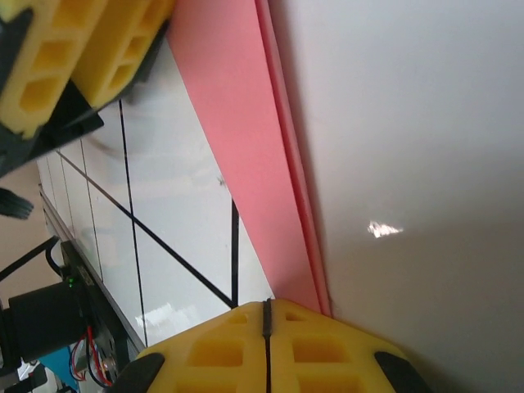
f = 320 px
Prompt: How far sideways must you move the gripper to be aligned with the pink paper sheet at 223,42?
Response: left 1.2 cm

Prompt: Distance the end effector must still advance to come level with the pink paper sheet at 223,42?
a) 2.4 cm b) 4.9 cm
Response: a)

